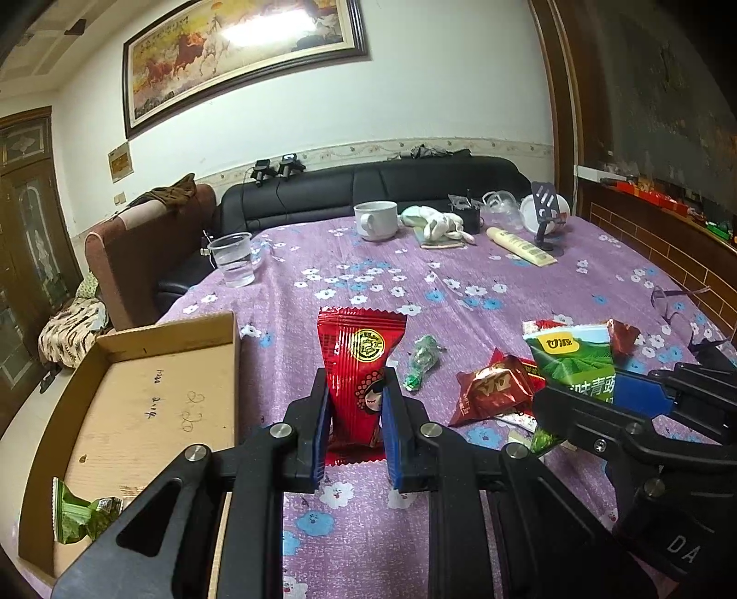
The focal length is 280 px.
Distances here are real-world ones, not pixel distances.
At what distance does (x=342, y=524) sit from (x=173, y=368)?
233mm

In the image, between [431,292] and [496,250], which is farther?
[496,250]

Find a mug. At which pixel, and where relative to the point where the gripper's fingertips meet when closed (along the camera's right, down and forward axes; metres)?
(376,219), offset (0.040, -0.188, 0.383)

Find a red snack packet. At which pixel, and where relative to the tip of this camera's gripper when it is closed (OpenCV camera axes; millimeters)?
(357,364), offset (1, -11, -26)

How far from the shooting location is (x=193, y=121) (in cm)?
144.7

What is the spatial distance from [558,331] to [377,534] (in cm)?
14.3

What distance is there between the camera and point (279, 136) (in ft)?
5.000

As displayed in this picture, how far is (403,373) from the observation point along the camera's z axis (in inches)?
9.36

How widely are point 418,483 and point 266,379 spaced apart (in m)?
0.207

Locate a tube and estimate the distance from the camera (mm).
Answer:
(521, 244), 413 mm

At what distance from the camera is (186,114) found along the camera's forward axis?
1.413 m

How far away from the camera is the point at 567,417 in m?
0.077

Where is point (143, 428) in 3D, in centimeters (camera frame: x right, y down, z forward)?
(-18.6, 11.2, 18.1)

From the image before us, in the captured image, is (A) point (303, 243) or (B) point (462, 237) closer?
(B) point (462, 237)

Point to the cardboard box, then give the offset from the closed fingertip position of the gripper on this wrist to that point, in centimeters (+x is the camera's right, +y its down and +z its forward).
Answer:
(138, 415), offset (-20.2, 7.1, 6.3)

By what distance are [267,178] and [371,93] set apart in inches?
32.24

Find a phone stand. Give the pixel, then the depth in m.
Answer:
(546,217), 0.408 m

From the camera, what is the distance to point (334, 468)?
16.4cm

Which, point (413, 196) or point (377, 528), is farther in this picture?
point (413, 196)

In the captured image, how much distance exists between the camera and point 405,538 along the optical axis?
11.6 centimetres

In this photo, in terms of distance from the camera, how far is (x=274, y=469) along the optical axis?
0.063 meters

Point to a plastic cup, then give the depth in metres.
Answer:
(233, 258), 0.416 metres

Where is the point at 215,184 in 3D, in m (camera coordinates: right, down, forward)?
(-0.964, -0.810, 1.683)
